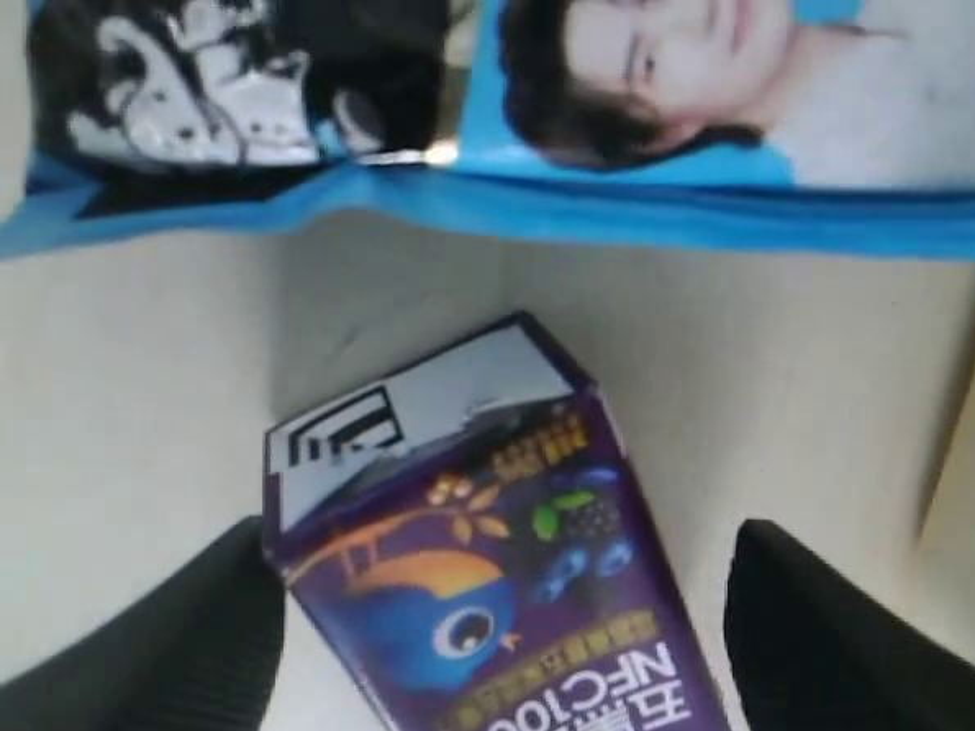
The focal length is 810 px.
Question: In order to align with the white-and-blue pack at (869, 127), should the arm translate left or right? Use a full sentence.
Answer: In this image, the white-and-blue pack at (869, 127) sits on the gripper's right.

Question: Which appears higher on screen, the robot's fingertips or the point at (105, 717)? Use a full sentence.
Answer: The robot's fingertips are higher in the camera image.

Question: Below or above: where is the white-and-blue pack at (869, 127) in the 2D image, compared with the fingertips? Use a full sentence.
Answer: In the 2D image, the white-and-blue pack at (869, 127) is above the fingertips.

